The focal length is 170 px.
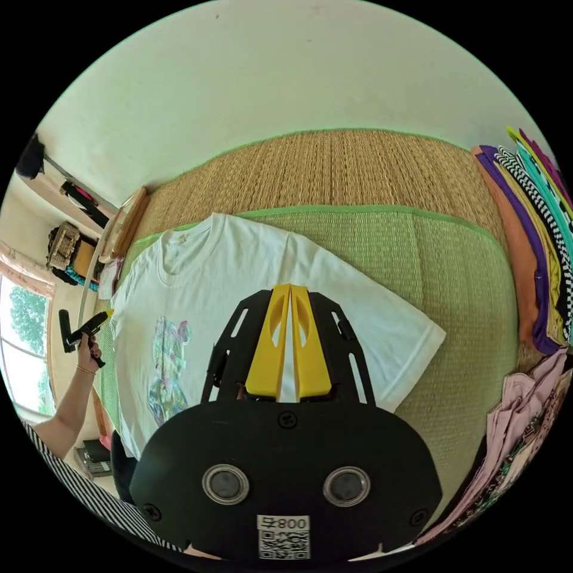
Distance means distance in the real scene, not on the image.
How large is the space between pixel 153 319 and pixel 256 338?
1.193 feet

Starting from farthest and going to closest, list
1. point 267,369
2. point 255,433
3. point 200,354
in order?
point 200,354 → point 267,369 → point 255,433

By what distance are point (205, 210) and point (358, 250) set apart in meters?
0.32

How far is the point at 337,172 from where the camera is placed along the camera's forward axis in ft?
0.76

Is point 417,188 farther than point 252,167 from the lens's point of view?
No

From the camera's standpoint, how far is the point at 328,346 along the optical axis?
0.246 feet

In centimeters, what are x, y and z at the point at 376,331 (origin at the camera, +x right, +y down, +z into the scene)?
(9.9, 4.6, 17.1)

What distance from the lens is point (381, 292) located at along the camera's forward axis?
17.8 cm

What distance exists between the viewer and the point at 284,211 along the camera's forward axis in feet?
0.80

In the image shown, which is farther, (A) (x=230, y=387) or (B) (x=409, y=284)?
(B) (x=409, y=284)

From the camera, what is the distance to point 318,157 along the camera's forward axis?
0.828 ft

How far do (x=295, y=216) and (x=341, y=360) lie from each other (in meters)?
0.22

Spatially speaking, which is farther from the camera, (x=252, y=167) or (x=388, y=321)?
(x=252, y=167)

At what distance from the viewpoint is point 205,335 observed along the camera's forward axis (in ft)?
0.80

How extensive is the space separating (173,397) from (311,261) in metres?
0.35

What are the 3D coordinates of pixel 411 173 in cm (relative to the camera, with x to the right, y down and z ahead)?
(20.5, -19.5, 19.3)

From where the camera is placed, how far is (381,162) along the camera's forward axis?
0.21 meters

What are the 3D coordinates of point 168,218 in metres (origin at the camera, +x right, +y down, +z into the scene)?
(-0.347, -0.205, 0.379)

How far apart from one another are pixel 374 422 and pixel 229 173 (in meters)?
0.46

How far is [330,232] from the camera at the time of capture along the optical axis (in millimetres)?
215

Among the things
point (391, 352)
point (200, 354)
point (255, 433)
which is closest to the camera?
point (255, 433)

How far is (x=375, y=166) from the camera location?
0.702ft

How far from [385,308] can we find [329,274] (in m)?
0.08
